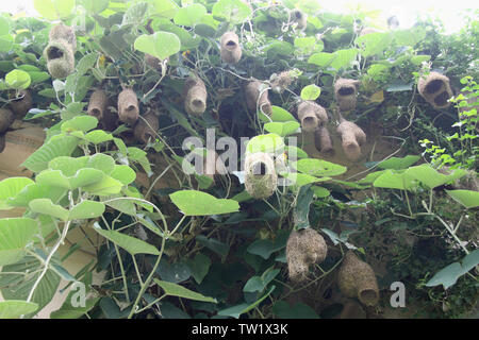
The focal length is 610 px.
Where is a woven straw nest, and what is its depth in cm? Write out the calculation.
Pixel: (304, 252)
Edge pixels: (293, 281), (313, 230)
Apparent size = √((313 − 293)² + (281 − 230)²) = 55 px
Real size ≈ 18.1 cm
Depth = focal length × real size / apparent size = 610 × 18.1 / 55 = 200.7 cm
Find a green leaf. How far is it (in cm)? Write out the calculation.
Pixel: (202, 203)
Edge pixels: (169, 197), (238, 208)
Apparent size = √((238 − 169)² + (208 − 197)²) = 70 px
Real size ≈ 22.1 cm
Depth = focal length × real size / apparent size = 610 × 22.1 / 70 = 192.6 cm
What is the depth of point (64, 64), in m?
2.173
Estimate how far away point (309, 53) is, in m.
2.732
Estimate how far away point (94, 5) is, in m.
2.329
